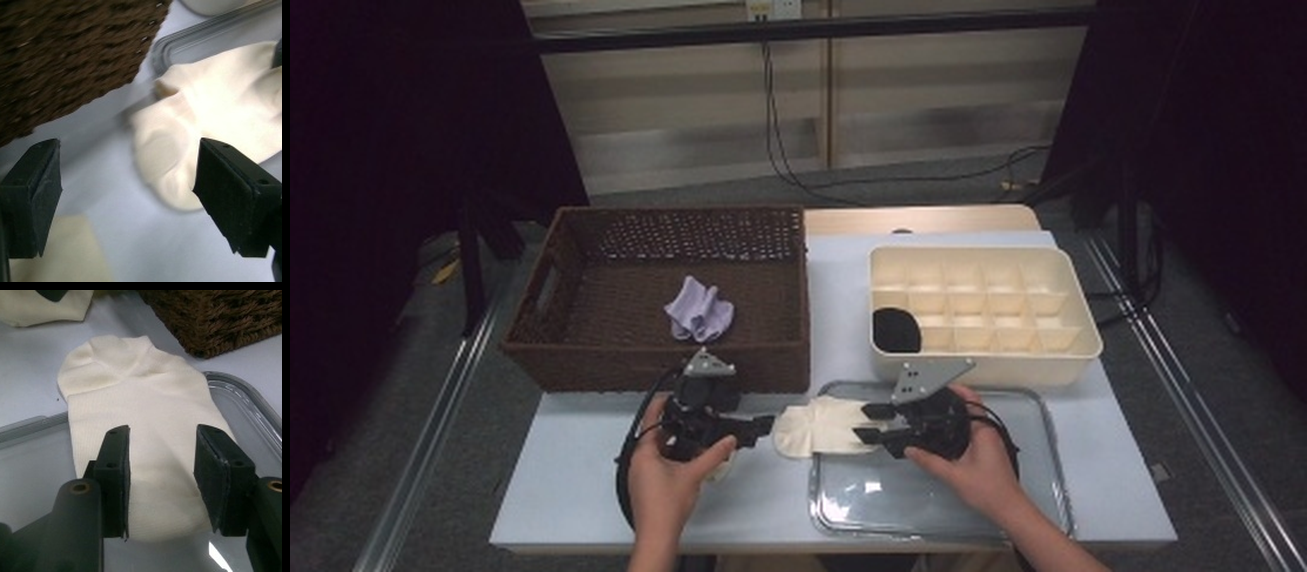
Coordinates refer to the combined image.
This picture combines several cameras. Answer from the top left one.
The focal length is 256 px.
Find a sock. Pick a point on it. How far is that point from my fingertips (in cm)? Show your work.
Where the fingertips would meet: pixel (126, 157), depth ~ 11.4 cm
Sock: pixel (208, 128), depth ~ 16.2 cm
Ahead = object depth - fingertip depth = 16.2 - 11.4 = 4.8 cm
Right of the fingertips ~ 5.6 cm
Down from the fingertips ~ -1.5 cm
Distance = sqrt(ahead**2 + right**2 + down**2) = sqrt(4.8**2 + 5.6**2 + (-1.5)**2) = 7.5 cm
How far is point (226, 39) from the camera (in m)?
0.215
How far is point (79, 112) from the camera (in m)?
0.159
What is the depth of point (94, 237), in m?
0.132
